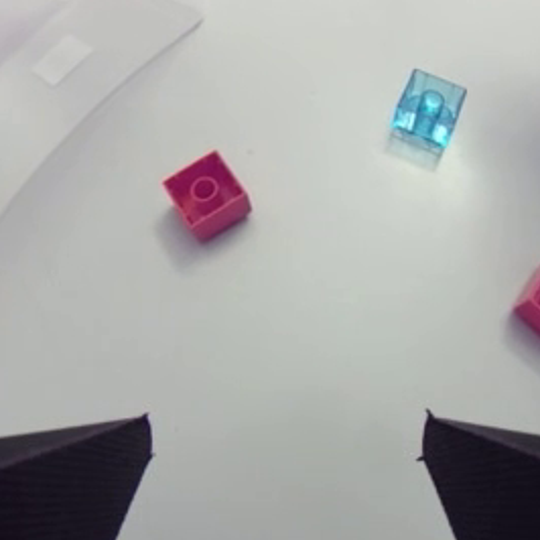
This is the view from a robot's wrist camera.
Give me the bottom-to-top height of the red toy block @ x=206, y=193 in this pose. 0.023 meters.
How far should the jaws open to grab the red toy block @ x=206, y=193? 0.033 meters.
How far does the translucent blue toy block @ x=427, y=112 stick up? 0.022 meters.
